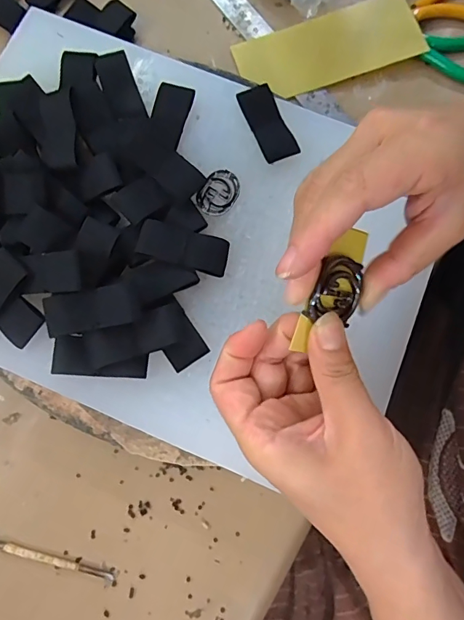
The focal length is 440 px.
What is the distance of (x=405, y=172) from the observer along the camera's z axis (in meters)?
0.16

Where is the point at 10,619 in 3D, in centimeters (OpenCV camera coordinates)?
(-14.2, 19.8, 29.5)

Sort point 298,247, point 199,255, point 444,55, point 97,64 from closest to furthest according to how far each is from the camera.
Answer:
point 298,247
point 199,255
point 97,64
point 444,55

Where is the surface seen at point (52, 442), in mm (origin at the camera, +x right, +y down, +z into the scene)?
(-126, 93, 316)

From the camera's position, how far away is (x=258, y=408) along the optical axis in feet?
0.67

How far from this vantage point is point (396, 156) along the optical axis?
0.525 ft

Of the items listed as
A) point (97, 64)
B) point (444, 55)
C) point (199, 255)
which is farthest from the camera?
point (444, 55)

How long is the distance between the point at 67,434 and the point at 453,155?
0.29 metres

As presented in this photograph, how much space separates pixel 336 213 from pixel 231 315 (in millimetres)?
144

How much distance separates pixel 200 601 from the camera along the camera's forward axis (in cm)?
29.4

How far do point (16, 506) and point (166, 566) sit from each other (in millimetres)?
109

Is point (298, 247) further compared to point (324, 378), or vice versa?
point (324, 378)

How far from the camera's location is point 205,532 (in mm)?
302

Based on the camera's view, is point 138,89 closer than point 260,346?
No

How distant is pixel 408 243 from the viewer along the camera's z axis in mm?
198

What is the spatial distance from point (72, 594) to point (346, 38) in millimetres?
469

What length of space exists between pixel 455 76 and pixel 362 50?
0.08 meters

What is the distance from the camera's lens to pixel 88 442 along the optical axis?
0.31 meters

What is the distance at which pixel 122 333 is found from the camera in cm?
27.4

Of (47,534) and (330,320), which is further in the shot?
(47,534)

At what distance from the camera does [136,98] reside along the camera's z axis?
1.052ft

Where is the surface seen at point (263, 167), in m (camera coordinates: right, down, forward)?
(0.023, -0.102, 0.310)

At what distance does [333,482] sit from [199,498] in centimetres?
14.9
